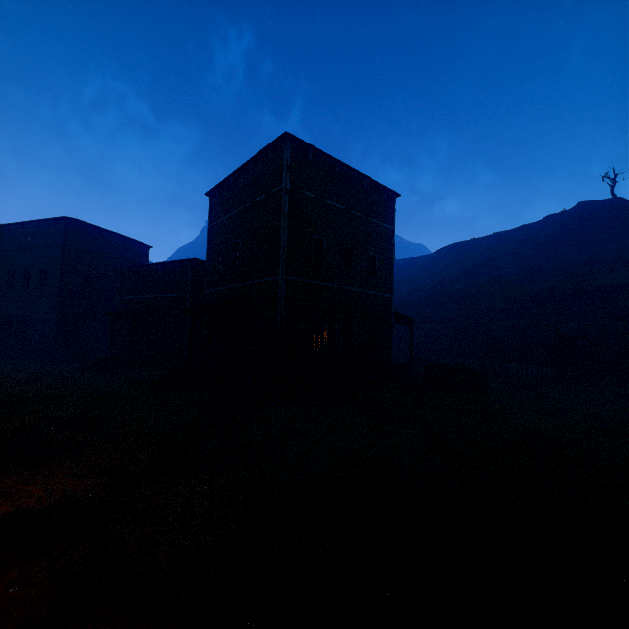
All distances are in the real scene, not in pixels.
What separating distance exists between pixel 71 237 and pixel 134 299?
26.4ft

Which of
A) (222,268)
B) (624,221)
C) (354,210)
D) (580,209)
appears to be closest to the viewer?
(354,210)

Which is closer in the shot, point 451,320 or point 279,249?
point 279,249

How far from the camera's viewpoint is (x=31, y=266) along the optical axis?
25.4 meters

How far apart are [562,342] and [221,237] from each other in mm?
22272

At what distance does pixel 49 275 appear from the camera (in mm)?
24656

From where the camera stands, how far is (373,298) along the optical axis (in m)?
17.3

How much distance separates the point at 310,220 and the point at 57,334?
22.5 m

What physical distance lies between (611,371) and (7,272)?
4392cm

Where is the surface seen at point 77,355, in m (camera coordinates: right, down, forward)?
(-17.83, 3.06, 23.62)

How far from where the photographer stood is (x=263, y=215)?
48.1ft

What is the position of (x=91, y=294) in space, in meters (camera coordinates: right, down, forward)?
(-18.78, -1.70, 26.53)

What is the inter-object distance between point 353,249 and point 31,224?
27.2 metres

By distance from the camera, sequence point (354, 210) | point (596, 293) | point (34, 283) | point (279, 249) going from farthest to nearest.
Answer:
point (34, 283) > point (596, 293) > point (354, 210) > point (279, 249)

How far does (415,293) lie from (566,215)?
2269cm

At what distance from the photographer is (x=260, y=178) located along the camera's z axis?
15.1 metres

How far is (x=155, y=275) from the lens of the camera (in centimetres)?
2206

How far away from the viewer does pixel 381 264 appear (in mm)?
17859

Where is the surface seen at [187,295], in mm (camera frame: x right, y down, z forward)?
(-8227, -1239, 20328)

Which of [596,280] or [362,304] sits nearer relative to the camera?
[362,304]

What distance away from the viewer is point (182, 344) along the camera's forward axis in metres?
20.3

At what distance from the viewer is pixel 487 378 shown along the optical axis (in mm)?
19531

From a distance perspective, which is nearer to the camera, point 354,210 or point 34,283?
point 354,210
